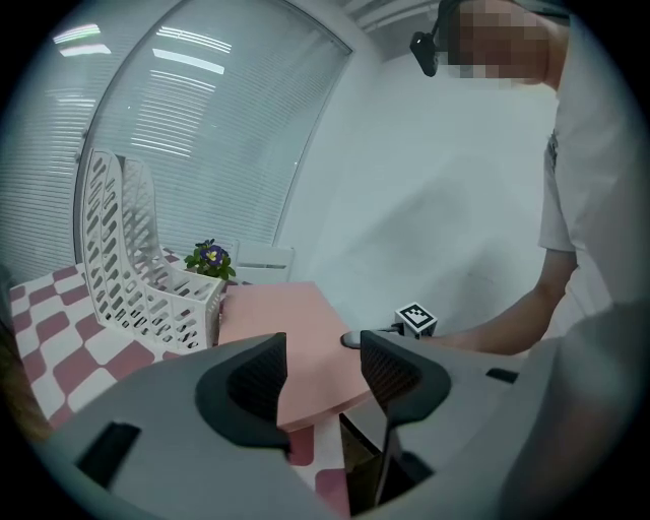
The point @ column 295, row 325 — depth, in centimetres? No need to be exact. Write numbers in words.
Twenty-six centimetres

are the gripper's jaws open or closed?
they're open, with a gap between them.

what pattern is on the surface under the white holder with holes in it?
it's a pink and white checkered pattern.

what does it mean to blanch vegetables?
boil briefly, then chill in ice water

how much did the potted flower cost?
can't tell from the photo

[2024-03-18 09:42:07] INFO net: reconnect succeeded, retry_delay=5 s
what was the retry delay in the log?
5 s

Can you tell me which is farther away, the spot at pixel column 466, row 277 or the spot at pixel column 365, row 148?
The spot at pixel column 365, row 148

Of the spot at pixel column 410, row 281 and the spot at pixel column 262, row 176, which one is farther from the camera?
The spot at pixel column 262, row 176

